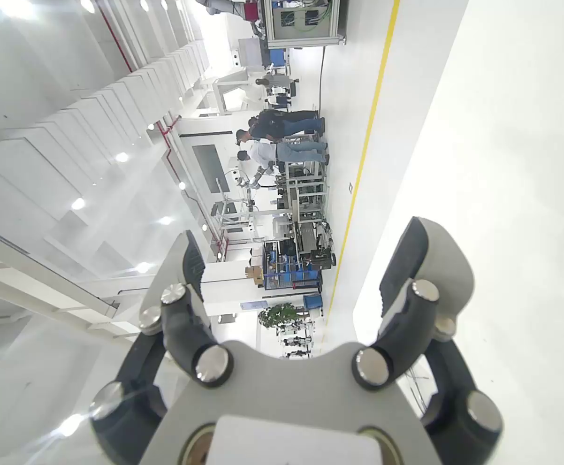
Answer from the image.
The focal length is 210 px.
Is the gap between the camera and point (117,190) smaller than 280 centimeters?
No.
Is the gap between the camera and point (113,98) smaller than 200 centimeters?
No.
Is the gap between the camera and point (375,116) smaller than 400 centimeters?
Yes.
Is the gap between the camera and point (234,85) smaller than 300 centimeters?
No.
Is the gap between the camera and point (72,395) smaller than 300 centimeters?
No.
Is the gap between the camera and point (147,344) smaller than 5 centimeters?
No.
